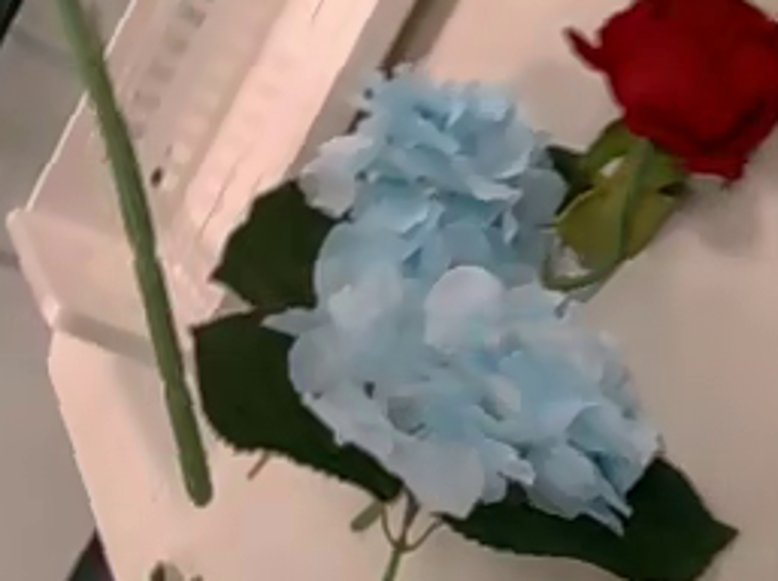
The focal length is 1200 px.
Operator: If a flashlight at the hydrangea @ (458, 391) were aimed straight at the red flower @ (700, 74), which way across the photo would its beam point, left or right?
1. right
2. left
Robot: 1. right
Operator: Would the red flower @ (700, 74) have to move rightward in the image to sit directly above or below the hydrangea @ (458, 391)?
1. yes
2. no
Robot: 2. no
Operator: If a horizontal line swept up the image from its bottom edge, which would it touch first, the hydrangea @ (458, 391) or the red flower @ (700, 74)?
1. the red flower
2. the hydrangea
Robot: 2. the hydrangea
